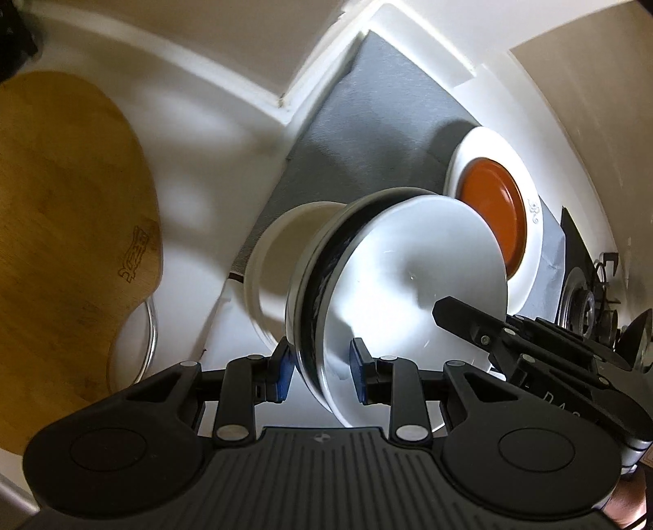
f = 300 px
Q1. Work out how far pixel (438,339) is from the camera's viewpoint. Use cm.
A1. 17.9 centimeters.

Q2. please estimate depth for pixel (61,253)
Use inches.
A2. 6.6 inches.

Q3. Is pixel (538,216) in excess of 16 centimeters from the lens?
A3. Yes.

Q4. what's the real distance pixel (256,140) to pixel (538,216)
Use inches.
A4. 15.3 inches.

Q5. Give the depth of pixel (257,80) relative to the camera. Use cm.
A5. 16.9 centimeters.

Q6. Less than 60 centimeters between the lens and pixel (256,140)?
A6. Yes.

